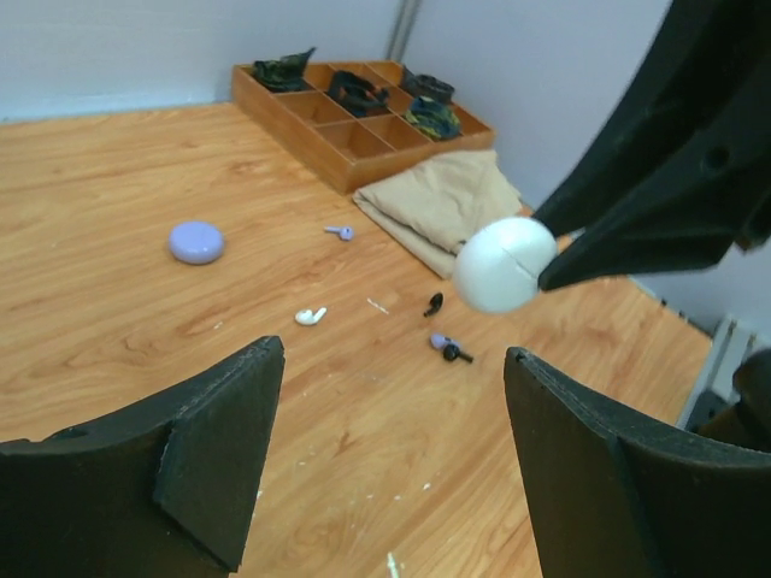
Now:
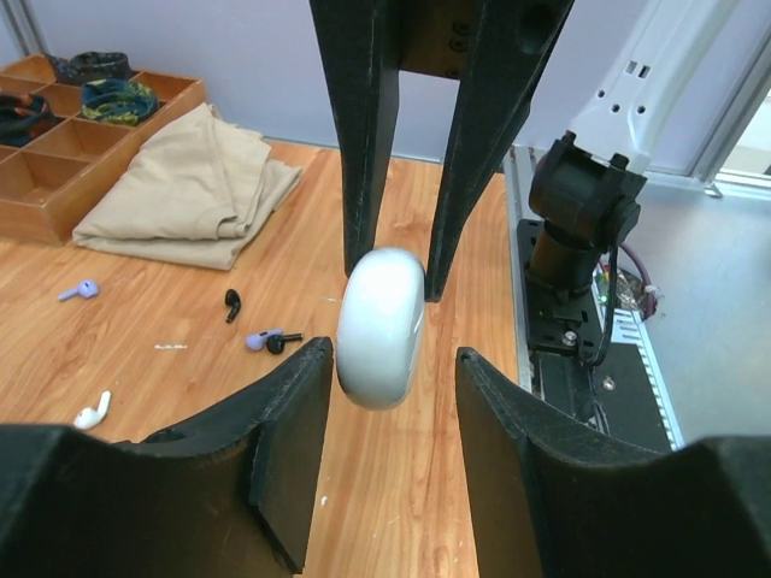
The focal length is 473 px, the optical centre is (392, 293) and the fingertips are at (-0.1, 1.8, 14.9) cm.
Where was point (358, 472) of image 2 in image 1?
[462, 486]
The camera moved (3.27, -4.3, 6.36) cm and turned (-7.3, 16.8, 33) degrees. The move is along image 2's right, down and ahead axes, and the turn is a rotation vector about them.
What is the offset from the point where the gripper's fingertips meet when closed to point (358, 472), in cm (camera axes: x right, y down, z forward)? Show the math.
Match in image 1: (462, 486)
Lens distortion: small
Without the rotation = (462, 486) rotated by (7.3, -16.8, -33) degrees = (401, 391)
Disparity in y = 391 - 472 = -81 px
Pixels from centre = 391 - 293 = 98 px
Depth = (focal length * move down - pixels from centre * move ahead) / disparity = (473 * (-4.3) - 98 * 6.36) / (-81) = (-2033.9 - 623.28) / (-81) = -2657.18 / (-81) = 32.8 cm
Right of the camera = (x - centre x) * depth / focal length = (358 - 392) * 32.8 / 473 = -2.4 cm
Down from the camera = (y - centre y) * depth / focal length = (472 - 293) * 32.8 / 473 = 12.4 cm
From the fingertips = (right, down, depth) - fingertips = (-2.4, 12.4, 32.8) - (-0.1, 1.8, 14.9) = (-2.3, 10.6, 17.9) cm
If I closed now, would that point be between the fingertips? no
